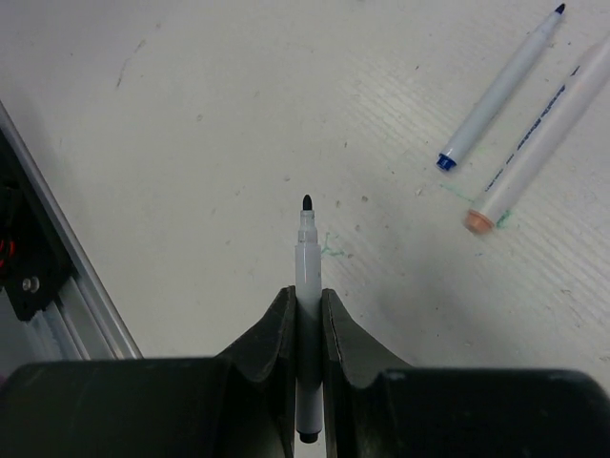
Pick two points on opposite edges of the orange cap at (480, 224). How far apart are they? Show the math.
Actual size ≈ 1.2 cm
Edges: (466, 216), (489, 230)
Apparent size = sqrt((489 - 466)^2 + (230 - 216)^2) = 27 px
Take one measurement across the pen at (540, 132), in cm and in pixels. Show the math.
Actual size ≈ 1.4 cm
Edges: (531, 126), (557, 145)
Apparent size = sqrt((557 - 531)^2 + (145 - 126)^2) = 32 px
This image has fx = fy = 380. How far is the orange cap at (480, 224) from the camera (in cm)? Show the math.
Depth = focal length * actual size / apparent size = 380 * 1.2 / 27 = 16.9 cm
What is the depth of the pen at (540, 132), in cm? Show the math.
Depth = focal length * actual size / apparent size = 380 * 1.4 / 32 = 16.6 cm
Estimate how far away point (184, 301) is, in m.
0.249
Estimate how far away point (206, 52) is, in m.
0.259
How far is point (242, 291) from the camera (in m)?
0.229
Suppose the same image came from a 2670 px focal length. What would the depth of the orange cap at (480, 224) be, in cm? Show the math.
Depth = focal length * actual size / apparent size = 2670 * 1.2 / 27 = 118.7 cm
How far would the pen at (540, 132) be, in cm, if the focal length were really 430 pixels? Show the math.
Depth = focal length * actual size / apparent size = 430 * 1.4 / 32 = 18.8 cm
